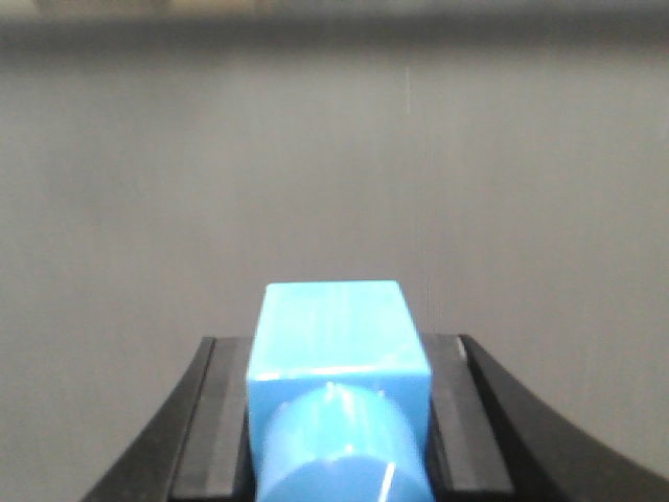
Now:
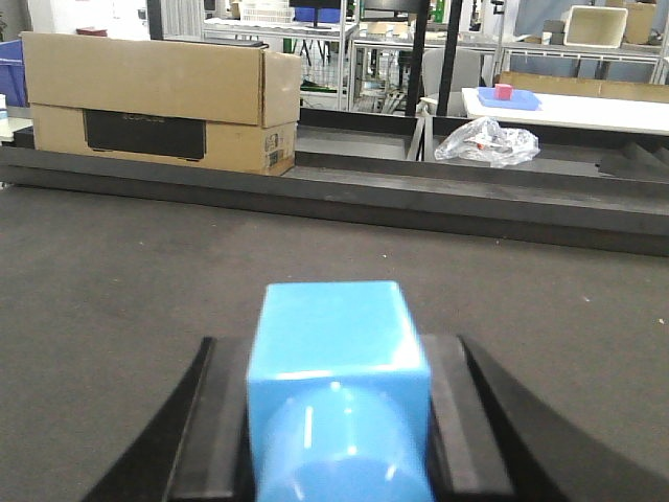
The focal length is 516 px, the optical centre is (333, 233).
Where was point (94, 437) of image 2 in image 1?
[87, 371]
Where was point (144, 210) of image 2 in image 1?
[121, 87]
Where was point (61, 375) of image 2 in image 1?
[41, 298]
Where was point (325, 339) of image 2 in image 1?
moved
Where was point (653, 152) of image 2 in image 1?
out of view
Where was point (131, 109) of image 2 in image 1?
out of view
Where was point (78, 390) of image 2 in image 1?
[64, 315]
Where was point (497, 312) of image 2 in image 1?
[562, 169]
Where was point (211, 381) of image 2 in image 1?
on the gripper
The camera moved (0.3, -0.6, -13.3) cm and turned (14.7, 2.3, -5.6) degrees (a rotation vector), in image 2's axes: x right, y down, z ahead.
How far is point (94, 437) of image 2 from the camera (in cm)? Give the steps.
In image 1: (87, 371)
Lens distortion: small
Corrected for the turn = (87, 371) rotated by (-14.7, -2.3, 5.6) degrees = (12, 501)
Parallax in x = 12 - 94 = -82 px
Pixels from centre = 12 - 333 = -321 px
Depth = (focal length × move right - pixels from centre × move ahead) / parallax = (516 × 0.3 - (-321) × (-13.3)) / (-82) = (154.8 - 4269.3) / (-82) = -4114.5 / (-82) = 50.2 cm
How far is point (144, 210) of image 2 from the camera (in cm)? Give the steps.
In image 1: (121, 87)
Lens distortion: small
Corrected for the turn = (121, 87) rotated by (-14.7, -2.3, 5.6) degrees = (115, 201)
Parallax in x = 115 - 144 = -29 px
Pixels from centre = 115 - 333 = -218 px
Depth = (focal length × move right - pixels from centre × move ahead) / parallax = (516 × 0.3 - (-218) × (-13.3)) / (-29) = (154.8 - 2899.4) / (-29) = -2744.6 / (-29) = 94.6 cm
